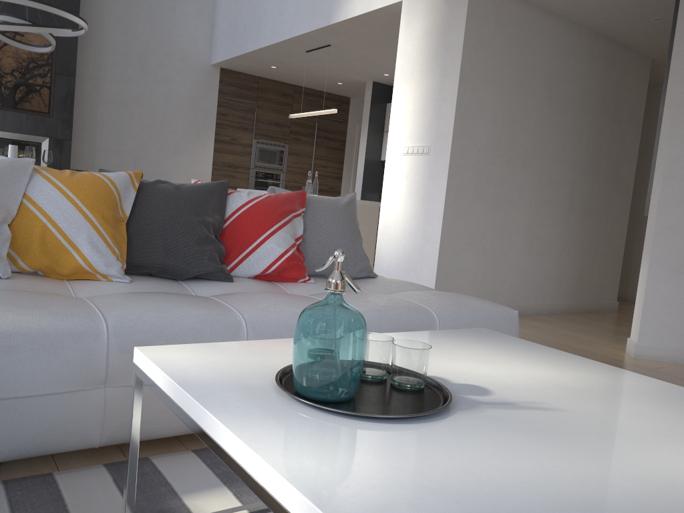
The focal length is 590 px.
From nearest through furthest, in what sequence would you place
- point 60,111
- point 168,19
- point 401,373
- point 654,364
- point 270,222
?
point 401,373 < point 270,222 < point 654,364 < point 60,111 < point 168,19

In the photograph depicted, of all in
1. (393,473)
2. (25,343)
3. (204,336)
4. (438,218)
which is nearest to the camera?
(393,473)

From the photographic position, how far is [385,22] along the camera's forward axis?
5.49 meters

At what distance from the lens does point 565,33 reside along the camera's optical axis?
495 cm

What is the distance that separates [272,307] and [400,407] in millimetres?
1001

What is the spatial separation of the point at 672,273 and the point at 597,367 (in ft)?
8.75

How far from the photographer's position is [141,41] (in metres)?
7.60

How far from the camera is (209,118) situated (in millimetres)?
8245

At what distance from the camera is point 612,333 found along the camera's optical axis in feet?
15.2

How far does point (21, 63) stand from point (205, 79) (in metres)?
2.31

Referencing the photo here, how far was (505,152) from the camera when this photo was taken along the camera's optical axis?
15.5ft

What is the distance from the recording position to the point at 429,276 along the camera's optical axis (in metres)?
4.51

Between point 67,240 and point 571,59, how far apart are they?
176 inches

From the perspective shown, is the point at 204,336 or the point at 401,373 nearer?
the point at 401,373

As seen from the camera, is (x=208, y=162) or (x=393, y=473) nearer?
(x=393, y=473)

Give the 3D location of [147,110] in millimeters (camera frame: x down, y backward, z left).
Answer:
(-1911, -7757, 2541)

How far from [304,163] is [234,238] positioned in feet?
22.6

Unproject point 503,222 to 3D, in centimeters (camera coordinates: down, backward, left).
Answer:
(-27, -482, -132)

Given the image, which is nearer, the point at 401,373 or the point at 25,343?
the point at 401,373

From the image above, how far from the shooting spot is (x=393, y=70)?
7365 millimetres

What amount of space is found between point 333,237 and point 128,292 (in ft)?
3.48

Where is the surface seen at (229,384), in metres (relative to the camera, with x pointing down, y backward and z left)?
(0.23, -1.07, 0.20)

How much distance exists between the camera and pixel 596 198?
552 centimetres
